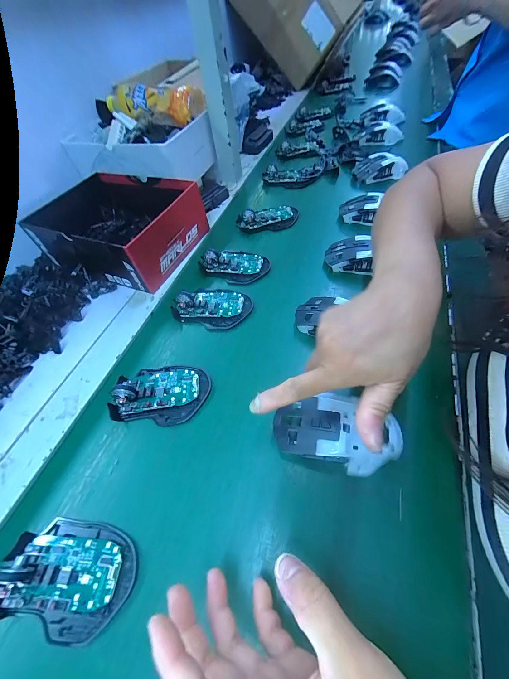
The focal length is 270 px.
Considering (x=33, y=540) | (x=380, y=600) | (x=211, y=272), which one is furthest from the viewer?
(x=211, y=272)

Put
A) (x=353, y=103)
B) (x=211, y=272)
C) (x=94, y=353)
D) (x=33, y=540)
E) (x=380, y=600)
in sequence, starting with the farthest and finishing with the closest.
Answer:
1. (x=353, y=103)
2. (x=211, y=272)
3. (x=94, y=353)
4. (x=33, y=540)
5. (x=380, y=600)

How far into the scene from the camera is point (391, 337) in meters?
0.187

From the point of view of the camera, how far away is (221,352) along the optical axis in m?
0.359

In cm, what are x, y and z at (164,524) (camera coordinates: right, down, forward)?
(-8.4, 17.4, 25.7)

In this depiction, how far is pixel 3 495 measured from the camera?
11.15 inches

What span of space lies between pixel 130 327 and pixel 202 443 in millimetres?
212

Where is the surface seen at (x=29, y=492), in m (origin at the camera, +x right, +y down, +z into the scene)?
(-0.231, 0.157, 0.283)

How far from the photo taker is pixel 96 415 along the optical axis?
12.77 inches

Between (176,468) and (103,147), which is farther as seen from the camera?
(103,147)

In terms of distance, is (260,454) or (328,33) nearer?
(260,454)

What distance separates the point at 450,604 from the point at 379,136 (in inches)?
31.47

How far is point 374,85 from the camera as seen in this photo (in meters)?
0.851

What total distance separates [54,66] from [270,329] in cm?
90.9

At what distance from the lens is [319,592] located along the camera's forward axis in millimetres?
143

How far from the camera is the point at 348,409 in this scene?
24.9 cm

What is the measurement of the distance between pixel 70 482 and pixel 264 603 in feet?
0.732

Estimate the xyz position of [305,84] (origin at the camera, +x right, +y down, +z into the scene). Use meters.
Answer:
(0.198, -0.980, 1.016)

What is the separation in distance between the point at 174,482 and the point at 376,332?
0.791 ft

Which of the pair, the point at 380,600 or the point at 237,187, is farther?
the point at 237,187

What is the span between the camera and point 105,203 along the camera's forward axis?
20.70 inches

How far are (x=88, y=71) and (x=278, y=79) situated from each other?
692 millimetres

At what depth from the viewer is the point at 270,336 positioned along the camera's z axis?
366 millimetres
